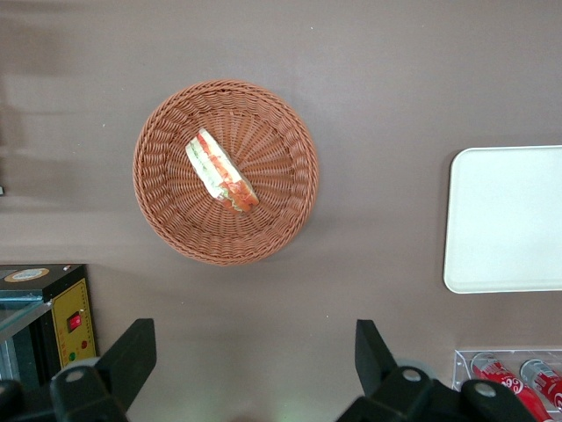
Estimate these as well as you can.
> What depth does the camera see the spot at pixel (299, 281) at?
Around 63.3 centimeters.
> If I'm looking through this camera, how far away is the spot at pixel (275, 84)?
Around 56.3 centimeters.
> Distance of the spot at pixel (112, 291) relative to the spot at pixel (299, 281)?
Around 35.1 centimeters.
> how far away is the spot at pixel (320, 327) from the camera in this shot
Around 65.3 centimeters.
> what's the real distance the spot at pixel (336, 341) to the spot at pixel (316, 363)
Around 6.1 centimeters.
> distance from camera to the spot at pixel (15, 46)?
Around 55.2 centimeters.
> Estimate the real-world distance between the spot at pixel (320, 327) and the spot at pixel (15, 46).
Around 71.0 centimeters.
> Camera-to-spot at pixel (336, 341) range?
Around 65.9 centimeters.
